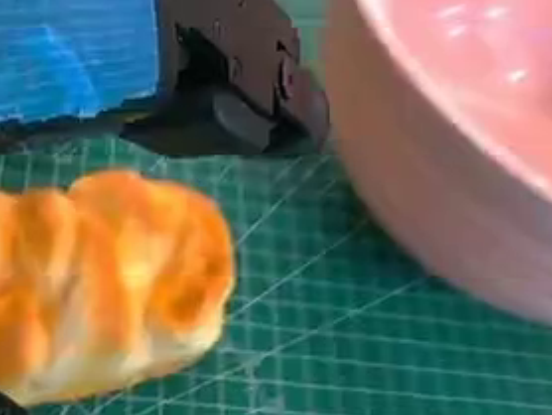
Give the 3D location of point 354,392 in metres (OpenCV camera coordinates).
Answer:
(0.025, 0.061, 0.261)

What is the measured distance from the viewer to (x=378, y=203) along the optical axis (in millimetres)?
253

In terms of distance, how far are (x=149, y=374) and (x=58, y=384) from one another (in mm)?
29

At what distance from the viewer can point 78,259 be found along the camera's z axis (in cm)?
20.8

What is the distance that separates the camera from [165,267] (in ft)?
0.73

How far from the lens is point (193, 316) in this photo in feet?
0.72

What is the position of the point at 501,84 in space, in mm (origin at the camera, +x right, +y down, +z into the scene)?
(96, -53, 356)

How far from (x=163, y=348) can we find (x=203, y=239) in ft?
0.11

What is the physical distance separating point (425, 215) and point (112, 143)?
11.7cm

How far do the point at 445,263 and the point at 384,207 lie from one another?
25mm

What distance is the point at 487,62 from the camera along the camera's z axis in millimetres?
353

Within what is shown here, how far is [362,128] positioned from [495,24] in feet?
0.47

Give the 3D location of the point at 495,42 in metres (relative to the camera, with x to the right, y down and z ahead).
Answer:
(0.093, -0.071, 0.352)

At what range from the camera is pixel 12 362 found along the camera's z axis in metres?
0.20

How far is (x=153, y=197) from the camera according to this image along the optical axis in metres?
0.23

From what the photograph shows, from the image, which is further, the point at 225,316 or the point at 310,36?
the point at 310,36

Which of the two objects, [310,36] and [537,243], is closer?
[537,243]

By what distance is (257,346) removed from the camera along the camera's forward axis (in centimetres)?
25.8

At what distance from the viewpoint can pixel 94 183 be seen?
9.08 inches

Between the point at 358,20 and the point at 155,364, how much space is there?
11.2 cm
